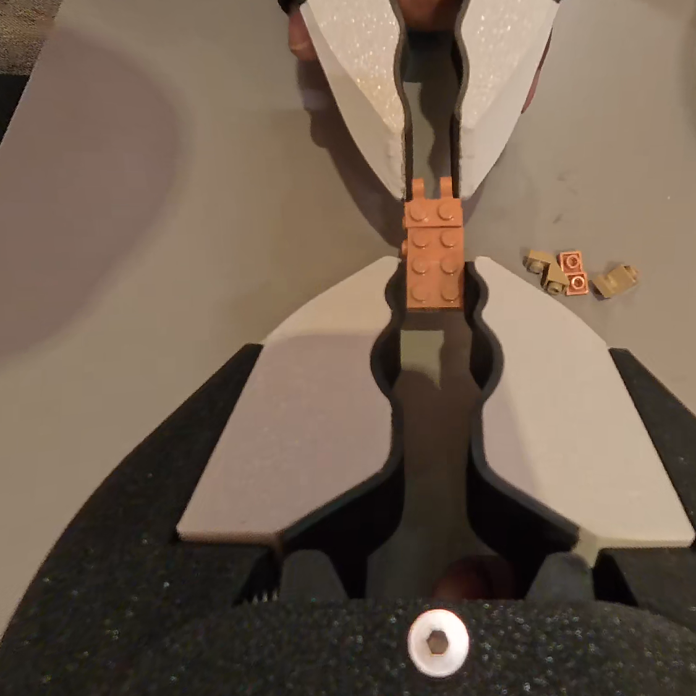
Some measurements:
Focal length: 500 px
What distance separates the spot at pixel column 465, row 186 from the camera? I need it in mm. about 132 millimetres
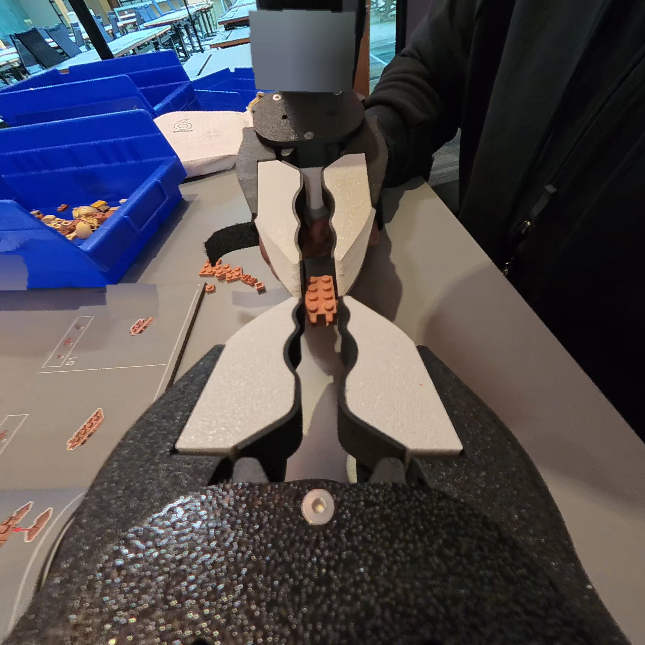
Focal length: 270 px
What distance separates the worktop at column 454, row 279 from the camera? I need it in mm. about 234 millimetres
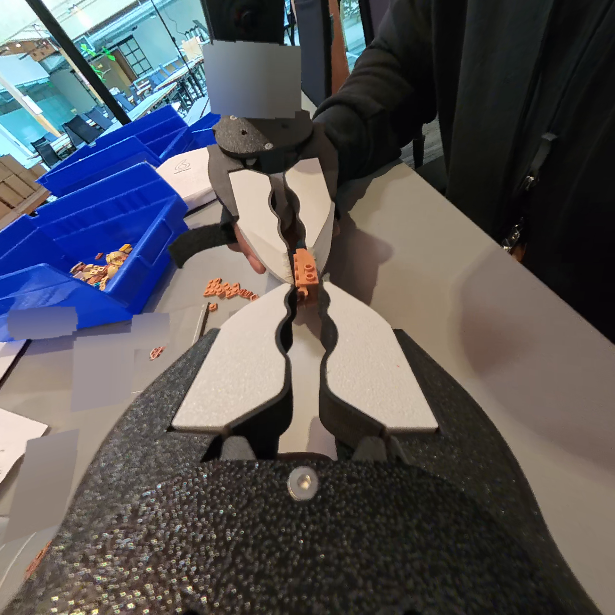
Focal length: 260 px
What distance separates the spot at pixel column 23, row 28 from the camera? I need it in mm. about 4046 millimetres
